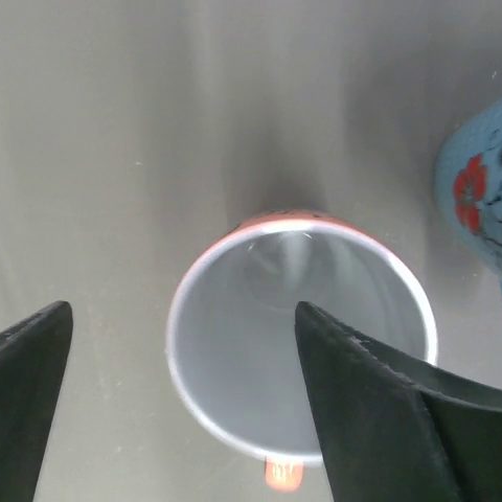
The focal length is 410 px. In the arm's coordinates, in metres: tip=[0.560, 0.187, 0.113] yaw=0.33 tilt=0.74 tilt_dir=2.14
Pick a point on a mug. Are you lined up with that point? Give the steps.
Mug: at (482, 161)
Spot straight below the gripper: (183, 310)
Offset right in the picture: about 0.092 m
Offset up in the picture: about 0.053 m
Picture right, in the arm's axes = (cos(yaw), sin(yaw)) = (cos(0.33), sin(0.33)) = (0.946, 0.324)
Picture up, in the arm's axes = (-sin(yaw), cos(yaw)) = (-0.324, 0.946)
Move = offset right * picture right + offset up * picture up = 0.092 * (0.946, 0.324) + 0.053 * (-0.324, 0.946) = (0.070, 0.080) m
Target = tip + move = (0.560, 0.187) + (0.070, 0.080) = (0.630, 0.267) m
Distance to move = sqrt(0.070^2 + 0.080^2) = 0.106 m
Lined up (within 0.02 m)? 0.106 >= 0.02, so no
